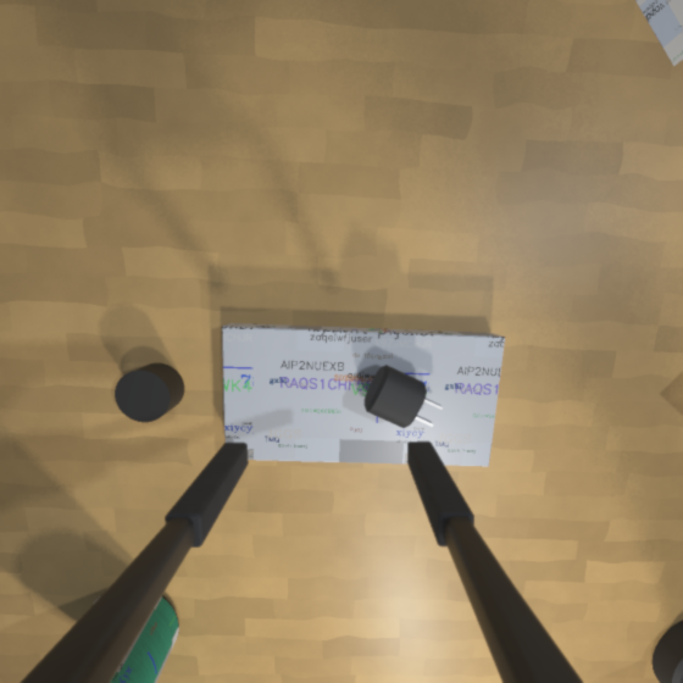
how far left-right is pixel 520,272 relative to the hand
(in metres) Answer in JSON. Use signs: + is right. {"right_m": 0.131}
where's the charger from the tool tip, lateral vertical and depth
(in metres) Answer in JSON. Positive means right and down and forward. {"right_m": 0.038, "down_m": -0.001, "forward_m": 0.066}
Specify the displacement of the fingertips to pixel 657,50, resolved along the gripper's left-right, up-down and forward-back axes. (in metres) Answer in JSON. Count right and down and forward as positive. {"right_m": 0.207, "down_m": -0.217, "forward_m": 0.112}
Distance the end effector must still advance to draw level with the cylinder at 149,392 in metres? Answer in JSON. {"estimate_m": 0.086}
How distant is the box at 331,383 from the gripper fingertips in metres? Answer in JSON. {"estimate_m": 0.091}
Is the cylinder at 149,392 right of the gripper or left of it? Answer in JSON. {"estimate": "left"}
